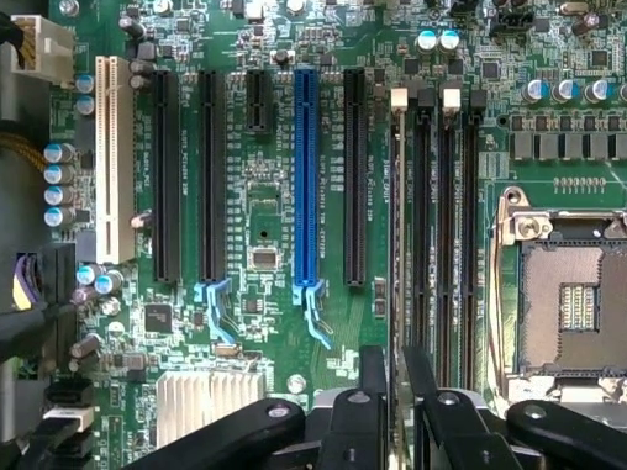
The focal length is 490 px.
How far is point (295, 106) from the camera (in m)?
0.203
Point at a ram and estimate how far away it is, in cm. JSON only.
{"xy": [400, 247], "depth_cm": 20.5}
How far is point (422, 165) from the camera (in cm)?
20.8
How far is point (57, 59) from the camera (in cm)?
20.2
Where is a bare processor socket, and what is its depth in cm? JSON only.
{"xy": [577, 296], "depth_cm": 20.7}
